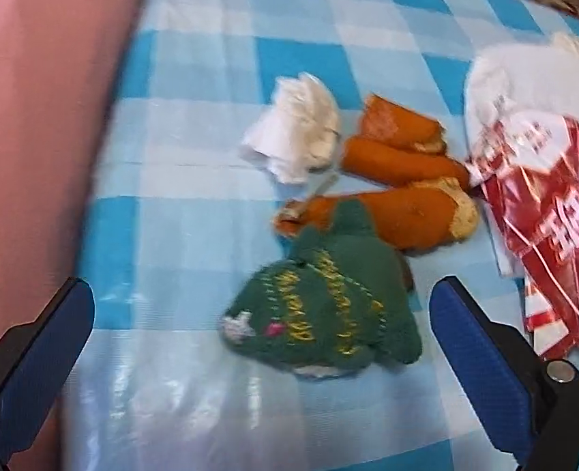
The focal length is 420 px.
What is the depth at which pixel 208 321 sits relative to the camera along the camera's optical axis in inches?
5.74

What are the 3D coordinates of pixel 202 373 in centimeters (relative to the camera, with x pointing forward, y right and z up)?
(13.7, -2.9, -4.8)

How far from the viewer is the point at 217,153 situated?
0.179m

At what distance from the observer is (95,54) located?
0.179 meters

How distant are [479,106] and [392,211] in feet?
0.331

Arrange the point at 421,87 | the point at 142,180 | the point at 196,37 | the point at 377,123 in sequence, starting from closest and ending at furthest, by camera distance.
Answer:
the point at 142,180 < the point at 377,123 < the point at 196,37 < the point at 421,87

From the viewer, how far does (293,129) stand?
17.4 centimetres

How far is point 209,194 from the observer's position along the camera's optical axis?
0.169 meters

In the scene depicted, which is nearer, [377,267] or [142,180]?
[377,267]

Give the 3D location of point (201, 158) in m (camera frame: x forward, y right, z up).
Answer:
(0.176, -0.038, 0.033)

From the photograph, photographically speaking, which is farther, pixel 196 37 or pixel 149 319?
pixel 196 37

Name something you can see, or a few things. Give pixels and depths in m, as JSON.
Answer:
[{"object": "white crumpled tissue", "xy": [297, 130], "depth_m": 0.174}]

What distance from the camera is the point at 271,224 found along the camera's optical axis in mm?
169

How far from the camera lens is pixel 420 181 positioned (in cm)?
18.4

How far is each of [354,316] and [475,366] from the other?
0.177ft

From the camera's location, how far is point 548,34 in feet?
1.006

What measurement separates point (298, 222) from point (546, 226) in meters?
0.118

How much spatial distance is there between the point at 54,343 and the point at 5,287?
0.165 feet
